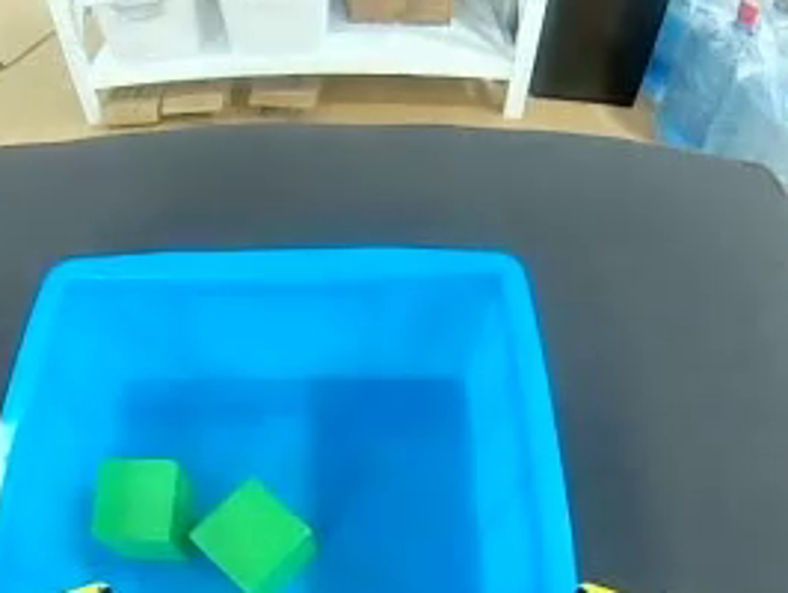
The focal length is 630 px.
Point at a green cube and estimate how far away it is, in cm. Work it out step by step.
Pixel: (250, 532)
Endpoints: (225, 571), (286, 510)
Apparent size = sqrt((286 - 225)^2 + (571 - 510)^2) = 86 px
Real size: about 2.8 cm
Distance = focal length * real size / apparent size = 630 * 2.8 / 86 = 20.5 cm
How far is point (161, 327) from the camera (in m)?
0.227
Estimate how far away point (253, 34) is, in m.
1.293
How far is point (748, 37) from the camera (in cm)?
110.1
